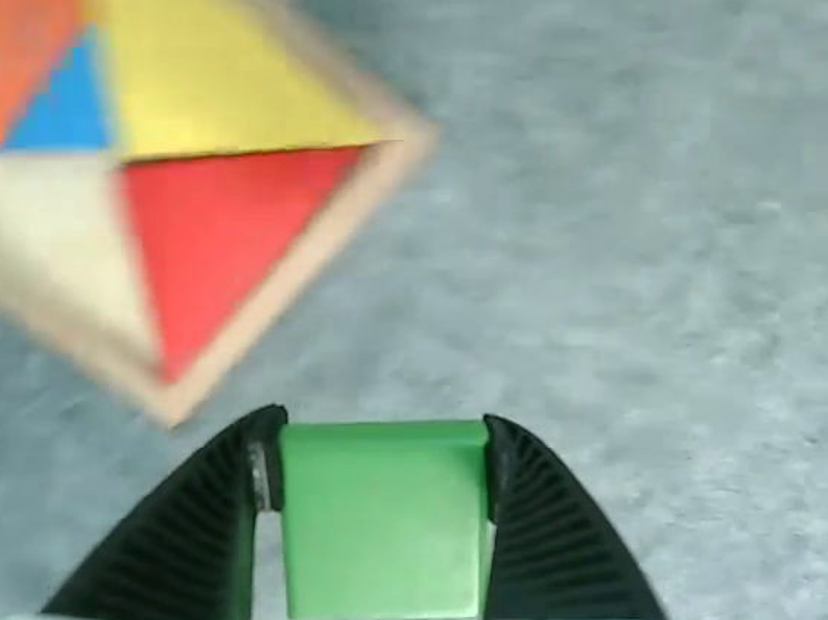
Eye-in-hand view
With the green square as the reference, the red triangle lies to the left in the picture.
the red triangle is the destination; in depth from the camera, the green square goes farther
In this shot, the vertical image direction of the green square with respect to the red triangle is down.
